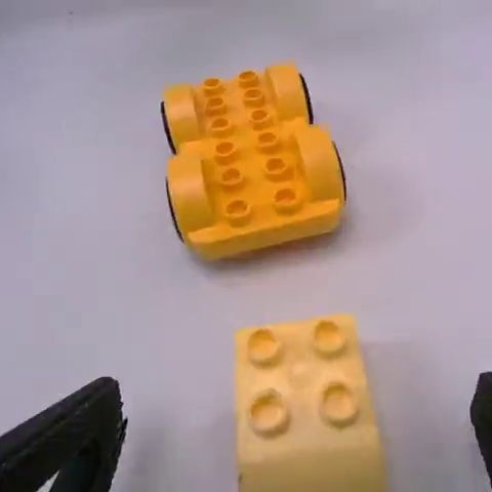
My fingers need to get to the studs-up yellow block at pixel column 305, row 401. Left or right, up or down, forward or back, by how much each?
Answer:
0.2 cm right; 0.2 cm down; 0.1 cm forward
